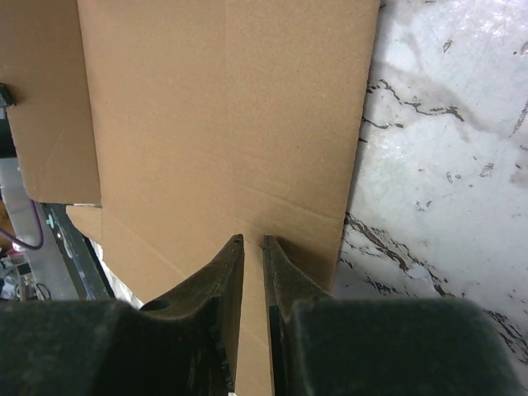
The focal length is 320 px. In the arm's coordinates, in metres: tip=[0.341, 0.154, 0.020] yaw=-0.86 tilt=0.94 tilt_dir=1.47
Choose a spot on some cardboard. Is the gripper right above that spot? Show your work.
Cardboard: pixel (226, 103)
Where the gripper would land: (269, 236)
Gap right in the picture ~ -0.024 m
Gap up in the picture ~ 0.063 m
Picture right, in the arm's axes = (cos(yaw), sin(yaw)) = (cos(-0.86), sin(-0.86)) = (0.652, -0.758)
Picture up, in the arm's axes = (-sin(yaw), cos(yaw)) = (0.758, 0.652)
Move = gap right * picture right + gap up * picture up = -0.024 * (0.652, -0.758) + 0.063 * (0.758, 0.652) = (0.032, 0.059) m
Goal = tip + move = (0.341, 0.154) + (0.032, 0.059) = (0.373, 0.213) m
Length of the move = sqrt(0.032**2 + 0.059**2) = 0.067 m
Lined up (within 0.02 m)? 0.067 >= 0.02, so no
